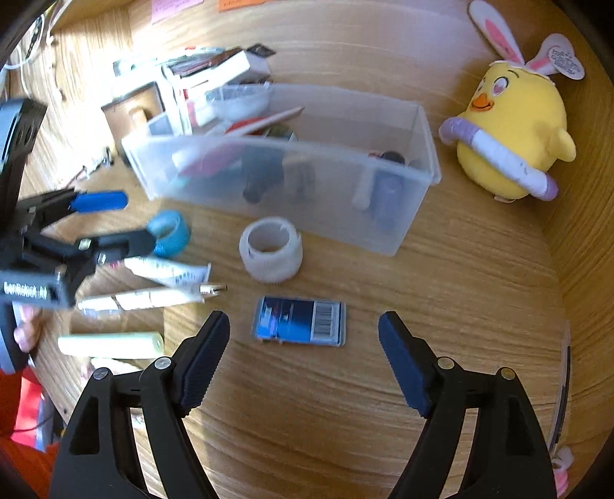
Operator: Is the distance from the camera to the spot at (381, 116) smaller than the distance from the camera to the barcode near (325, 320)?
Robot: nope
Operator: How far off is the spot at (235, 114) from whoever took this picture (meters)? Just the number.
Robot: 0.277
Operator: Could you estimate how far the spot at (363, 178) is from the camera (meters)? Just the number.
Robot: 0.121
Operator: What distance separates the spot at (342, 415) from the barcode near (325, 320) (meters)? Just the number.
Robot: 0.055
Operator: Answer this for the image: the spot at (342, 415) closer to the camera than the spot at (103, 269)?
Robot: yep
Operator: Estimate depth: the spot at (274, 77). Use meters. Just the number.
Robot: 0.311
